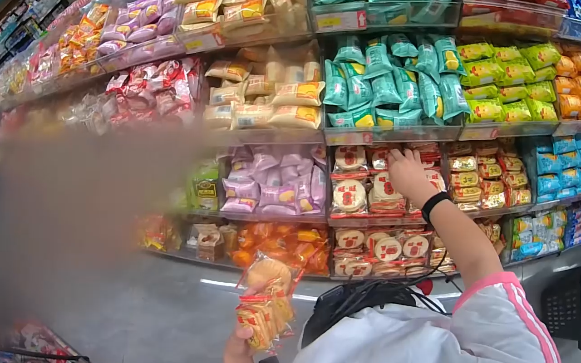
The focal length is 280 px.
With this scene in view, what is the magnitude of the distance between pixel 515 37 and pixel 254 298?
0.78 metres

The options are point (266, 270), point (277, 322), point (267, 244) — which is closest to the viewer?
point (277, 322)

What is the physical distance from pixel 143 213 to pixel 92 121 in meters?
0.42

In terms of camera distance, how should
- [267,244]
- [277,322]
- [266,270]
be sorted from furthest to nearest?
[267,244] → [266,270] → [277,322]

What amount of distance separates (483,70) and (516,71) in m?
0.10

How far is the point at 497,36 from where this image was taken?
0.47 metres

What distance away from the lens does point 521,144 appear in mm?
629

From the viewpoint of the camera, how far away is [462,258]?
36.4cm

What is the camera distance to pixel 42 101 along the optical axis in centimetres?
89.4

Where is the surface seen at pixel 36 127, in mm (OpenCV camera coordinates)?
(-1050, -168, 786)

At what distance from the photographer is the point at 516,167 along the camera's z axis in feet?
1.98

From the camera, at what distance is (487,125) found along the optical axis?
0.48 m

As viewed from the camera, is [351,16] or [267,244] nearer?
[351,16]

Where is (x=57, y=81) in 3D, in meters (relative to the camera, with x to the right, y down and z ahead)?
(-0.795, -0.301, 0.662)

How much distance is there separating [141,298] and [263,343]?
67.67 inches

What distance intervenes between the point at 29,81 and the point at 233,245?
104.4cm

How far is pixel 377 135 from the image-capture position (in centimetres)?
58.6

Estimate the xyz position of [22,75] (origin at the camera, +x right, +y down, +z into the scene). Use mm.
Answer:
(-1173, -395, 723)

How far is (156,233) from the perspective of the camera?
97.7cm

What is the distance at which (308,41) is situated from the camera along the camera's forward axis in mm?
586

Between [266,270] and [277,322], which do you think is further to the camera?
[266,270]

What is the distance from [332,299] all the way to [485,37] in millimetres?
662
